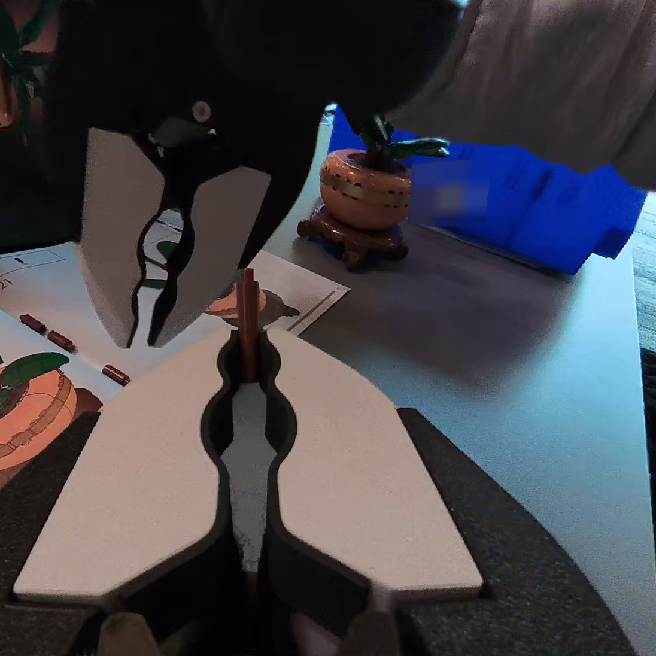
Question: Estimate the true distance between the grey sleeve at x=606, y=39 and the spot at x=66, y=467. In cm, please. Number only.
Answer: 26.5

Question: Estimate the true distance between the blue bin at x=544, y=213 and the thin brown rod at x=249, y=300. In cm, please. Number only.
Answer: 41.9

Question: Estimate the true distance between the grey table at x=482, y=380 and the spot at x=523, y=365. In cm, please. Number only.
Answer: 4.6

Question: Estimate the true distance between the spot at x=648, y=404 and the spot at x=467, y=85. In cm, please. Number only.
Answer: 30.8

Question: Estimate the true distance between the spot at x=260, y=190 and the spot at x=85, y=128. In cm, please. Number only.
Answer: 6.2

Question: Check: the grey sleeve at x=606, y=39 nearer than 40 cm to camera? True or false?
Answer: true

